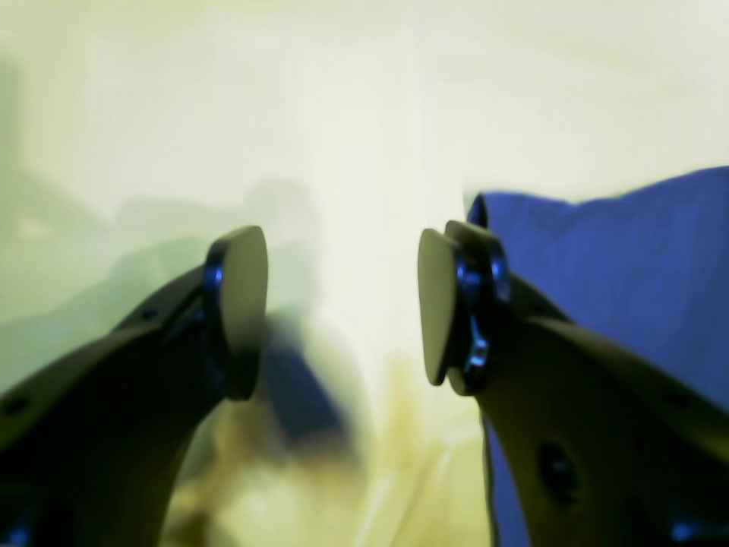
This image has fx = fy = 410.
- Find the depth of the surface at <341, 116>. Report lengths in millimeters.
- 193 millimeters.
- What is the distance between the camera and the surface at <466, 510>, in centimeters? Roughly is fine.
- 20 centimeters.
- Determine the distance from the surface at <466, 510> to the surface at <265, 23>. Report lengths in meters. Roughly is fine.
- 0.24 meters.
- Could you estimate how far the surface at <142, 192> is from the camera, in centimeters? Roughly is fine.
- 15 centimeters.
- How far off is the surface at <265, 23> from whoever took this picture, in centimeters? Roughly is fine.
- 18 centimeters.
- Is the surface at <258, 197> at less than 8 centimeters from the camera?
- No.
